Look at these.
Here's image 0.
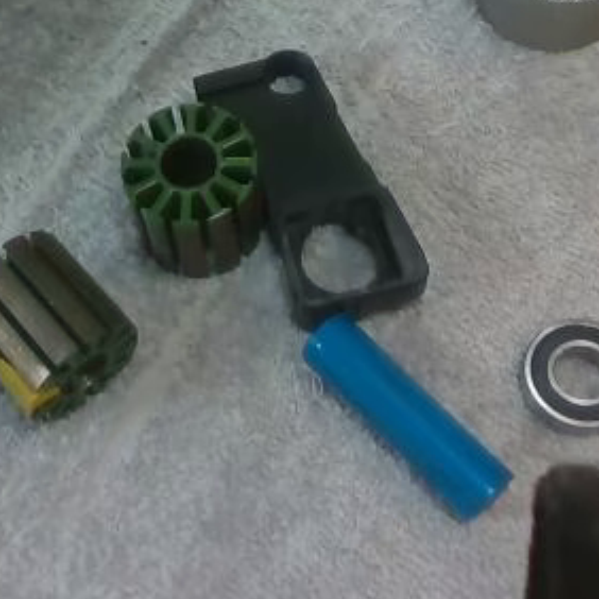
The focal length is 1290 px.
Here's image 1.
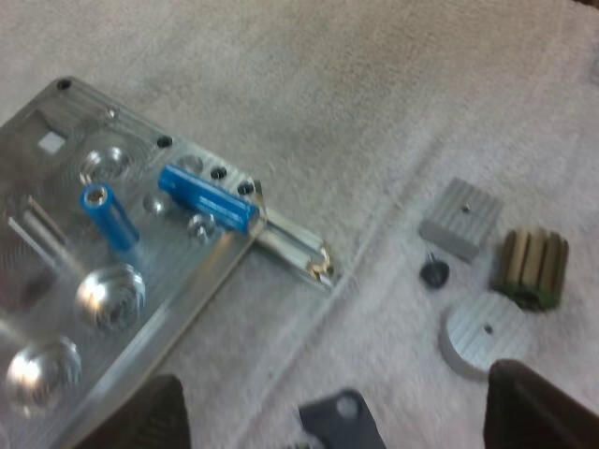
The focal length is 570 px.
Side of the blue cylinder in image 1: left.
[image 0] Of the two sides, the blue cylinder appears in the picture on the right.
